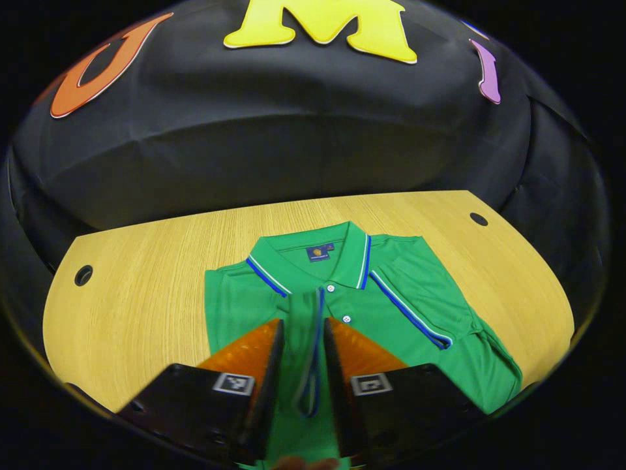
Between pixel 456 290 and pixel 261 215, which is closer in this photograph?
pixel 456 290

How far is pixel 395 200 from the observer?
0.412 m

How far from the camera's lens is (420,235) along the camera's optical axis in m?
0.320

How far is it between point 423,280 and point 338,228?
5.82 inches

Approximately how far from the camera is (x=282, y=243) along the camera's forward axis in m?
0.279

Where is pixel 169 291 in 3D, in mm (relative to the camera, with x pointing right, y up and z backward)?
(-180, -80, -208)

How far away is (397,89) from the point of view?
0.260 m

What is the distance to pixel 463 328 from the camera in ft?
0.546

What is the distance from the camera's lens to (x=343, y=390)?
60mm

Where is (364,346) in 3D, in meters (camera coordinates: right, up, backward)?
(0.030, -0.072, -0.100)

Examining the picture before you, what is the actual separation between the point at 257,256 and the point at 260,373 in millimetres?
194

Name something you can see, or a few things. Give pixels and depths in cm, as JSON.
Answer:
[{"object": "shirt", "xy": [415, 313], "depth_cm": 19.4}, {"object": "table", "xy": [154, 281], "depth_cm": 21.7}]

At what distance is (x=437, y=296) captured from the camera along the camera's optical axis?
21.2cm

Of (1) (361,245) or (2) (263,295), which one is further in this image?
(1) (361,245)

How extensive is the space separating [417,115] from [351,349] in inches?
17.27

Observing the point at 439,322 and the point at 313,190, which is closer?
the point at 439,322

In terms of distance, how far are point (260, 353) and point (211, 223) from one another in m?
0.286

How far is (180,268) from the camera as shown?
0.239 meters
